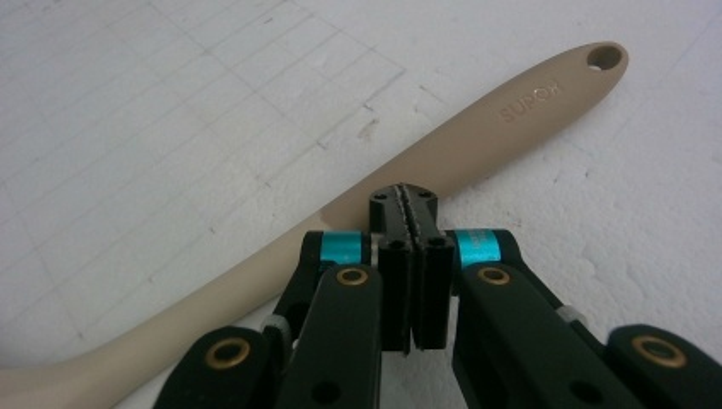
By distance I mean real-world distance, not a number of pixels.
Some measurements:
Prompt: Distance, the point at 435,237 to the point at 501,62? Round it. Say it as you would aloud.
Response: Ten centimetres.

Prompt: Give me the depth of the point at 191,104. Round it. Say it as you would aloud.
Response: Fifteen centimetres.

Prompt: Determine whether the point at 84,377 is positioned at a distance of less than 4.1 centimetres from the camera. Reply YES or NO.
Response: NO.

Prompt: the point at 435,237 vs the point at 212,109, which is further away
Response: The point at 212,109.

